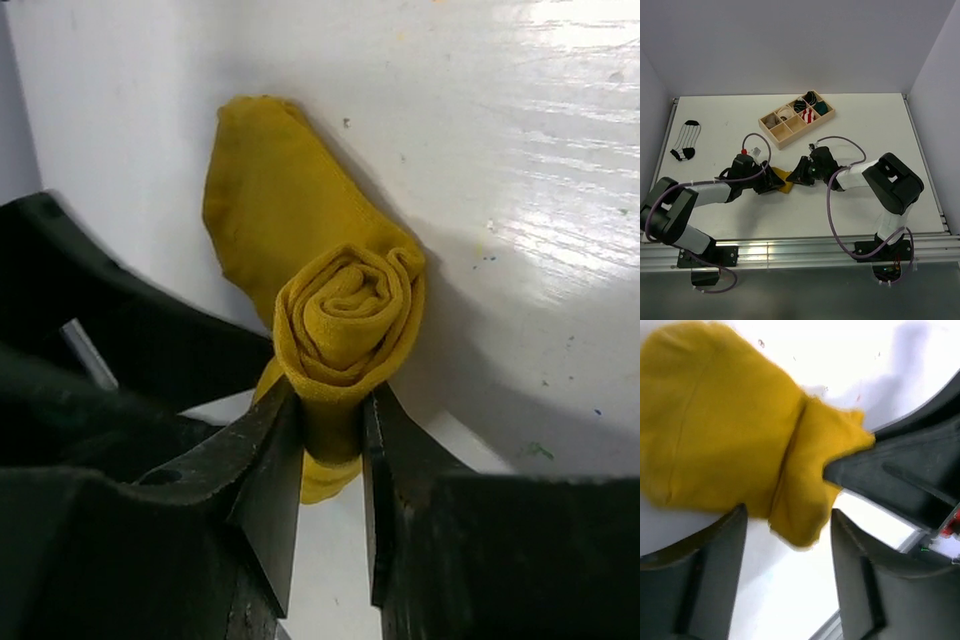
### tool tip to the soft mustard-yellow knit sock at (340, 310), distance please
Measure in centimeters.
2.8 centimeters.

